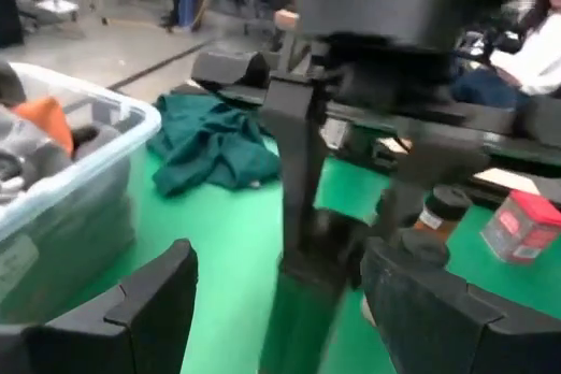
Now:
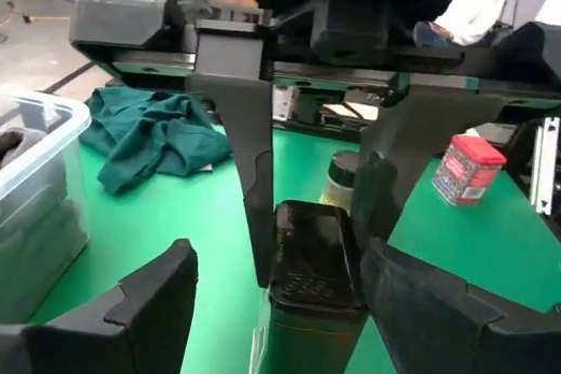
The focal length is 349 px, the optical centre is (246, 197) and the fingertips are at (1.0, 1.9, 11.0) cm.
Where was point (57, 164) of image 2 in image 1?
[125, 162]
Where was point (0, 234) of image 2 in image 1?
[68, 218]
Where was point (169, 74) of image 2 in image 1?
[250, 102]
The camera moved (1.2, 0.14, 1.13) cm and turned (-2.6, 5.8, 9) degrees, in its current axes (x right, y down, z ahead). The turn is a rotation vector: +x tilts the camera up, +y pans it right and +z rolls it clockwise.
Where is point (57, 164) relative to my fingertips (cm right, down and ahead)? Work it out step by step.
Match in image 1: (125, 162)
Lens distortion: small
Without the rotation = (125, 162) rotated by (2.6, -5.8, -9) degrees = (78, 167)
Parallax in x = 78 − 57 = 21 px
Pixels from centre = 78 − 246 = -168 px
Depth = (focal length × move right − pixels from centre × move ahead) / parallax = (349 × 1.2 − (-168) × 1.13) / 21 = (418.8 − (-189.84)) / 21 = 608.64 / 21 = 29.0 cm
Right of the camera = (x − centre x) × depth / focal length = (57 − 246) × 29.0 / 349 = -15.7 cm
Down from the camera = (y − centre y) × depth / focal length = (164 − 197) × 29.0 / 349 = -2.7 cm
Offset = (right, down, depth) − fingertips = (-15.7, -2.7, 29.0) − (1.0, 1.9, 11.0) = (-16.7, -4.6, 18.0) cm
Would the fingertips close on that exact spot? no
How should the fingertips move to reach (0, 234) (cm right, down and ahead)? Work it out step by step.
Match in image 1: (68, 218)
Lens distortion: small, but there's too little parallax to triangulate reliably
Estimated depth ≈ 24.5 cm
Right of the camera ≈ -17.5 cm
Down from the camera ≈ 2.7 cm
Offset = (right, down, depth) − fingertips = (-17.5, 2.7, 24.5) − (1.0, 1.9, 11.0) = (-18.5, 0.8, 13.5) cm
Would the fingertips close on that exact spot? no
